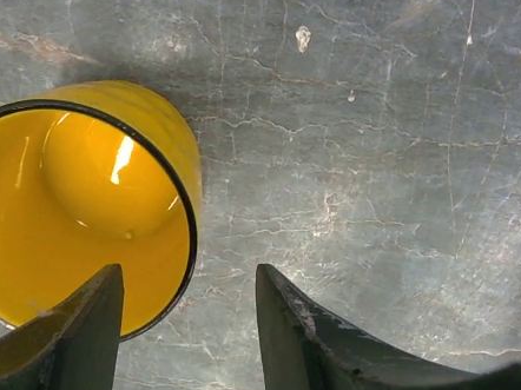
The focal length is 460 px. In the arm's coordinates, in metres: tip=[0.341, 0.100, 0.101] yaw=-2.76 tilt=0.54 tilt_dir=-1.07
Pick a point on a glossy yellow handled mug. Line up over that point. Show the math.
Glossy yellow handled mug: at (64, 206)
Spot straight below the gripper: (187, 270)
Gap right in the image ~ -0.068 m
Gap up in the image ~ -0.007 m (measured in the arm's xy plane; from this camera angle, the point appears above the landing spot)
Image right, in the arm's axes = (cos(yaw), sin(yaw)) = (cos(-2.76), sin(-2.76)) = (-0.928, -0.372)
Image up, in the arm's axes = (-sin(yaw), cos(yaw)) = (0.372, -0.928)
Move = gap right * image right + gap up * image up = -0.068 * (-0.928, -0.372) + (-0.007) * (0.372, -0.928) = (0.061, 0.032) m
Goal = tip + move = (0.341, 0.100) + (0.061, 0.032) = (0.402, 0.132) m
Length of the move = sqrt(0.061**2 + 0.032**2) = 0.069 m
Already lined up (within 0.02 m)? 0.069 >= 0.02, so no
